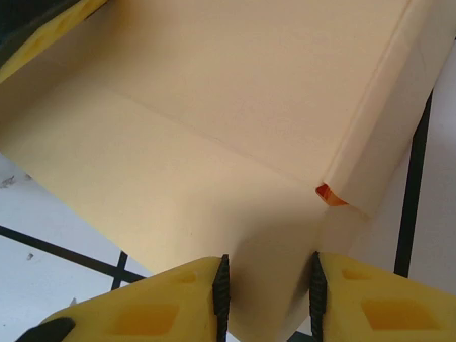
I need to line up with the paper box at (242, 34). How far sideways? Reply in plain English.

Measured left/right from the fingertips, the paper box at (242, 34) sits 0.7 cm left.

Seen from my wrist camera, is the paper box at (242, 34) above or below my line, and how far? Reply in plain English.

In tool coordinates, the vertical delta from the gripper's pointing axis to the paper box at (242, 34) is 4.6 cm up.

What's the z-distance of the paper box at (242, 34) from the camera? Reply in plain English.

The paper box at (242, 34) has a depth from the camera of 11.3 cm.

